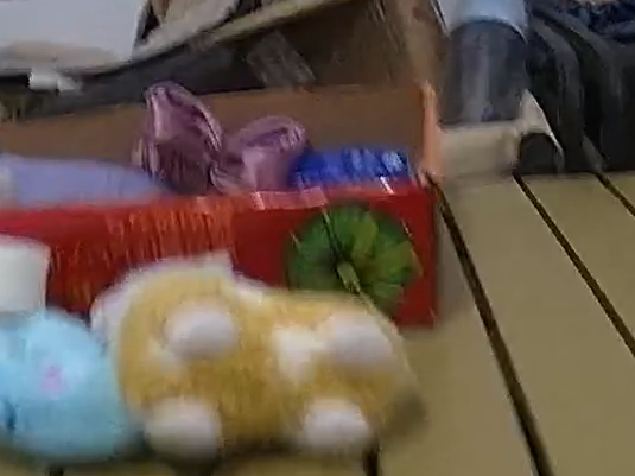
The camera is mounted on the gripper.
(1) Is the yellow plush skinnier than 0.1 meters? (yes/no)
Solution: Yes
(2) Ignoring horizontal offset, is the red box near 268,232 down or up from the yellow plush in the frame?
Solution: Up
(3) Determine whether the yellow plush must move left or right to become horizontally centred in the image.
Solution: Right
